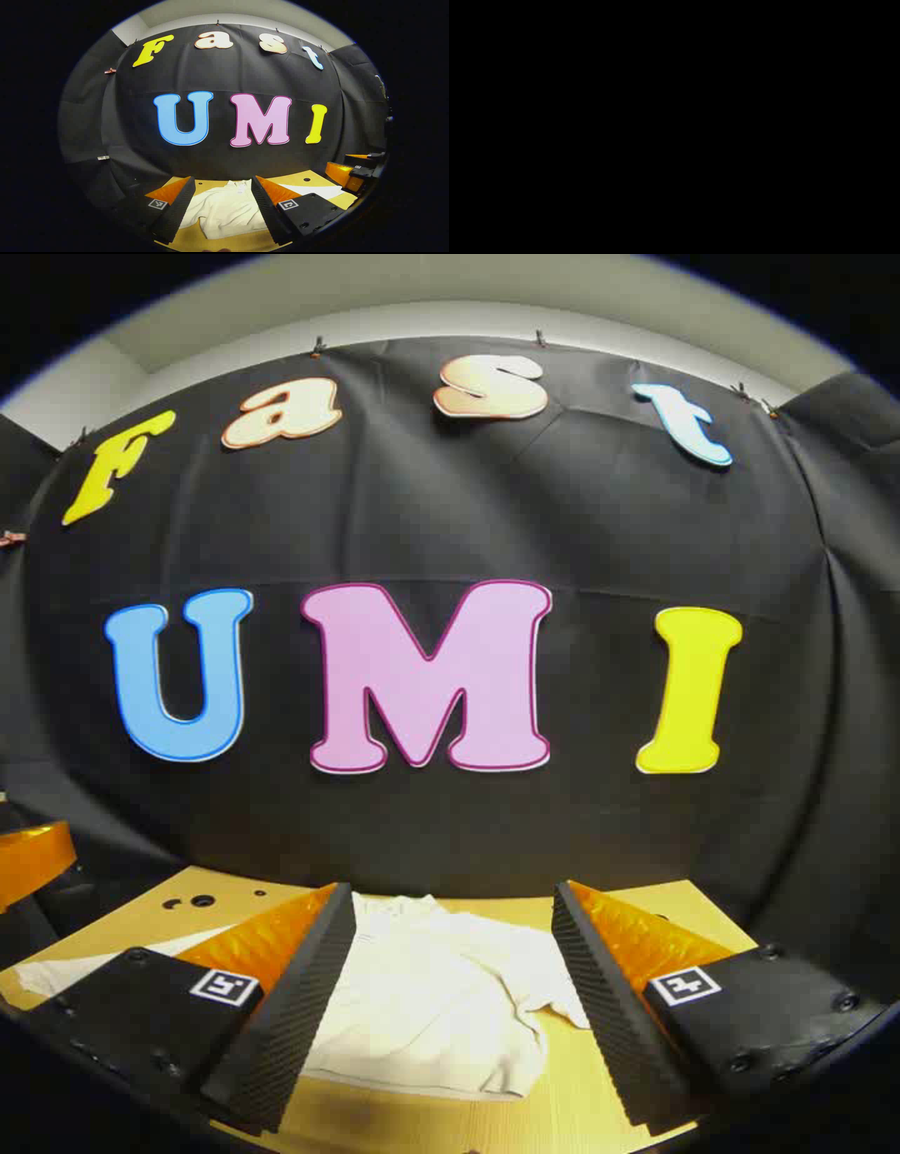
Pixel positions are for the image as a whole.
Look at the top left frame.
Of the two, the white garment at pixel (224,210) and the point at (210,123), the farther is the point at (210,123).
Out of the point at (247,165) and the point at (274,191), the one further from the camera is the point at (247,165).
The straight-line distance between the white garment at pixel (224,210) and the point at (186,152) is 40.7 centimetres.
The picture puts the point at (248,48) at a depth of 50.7 centimetres.
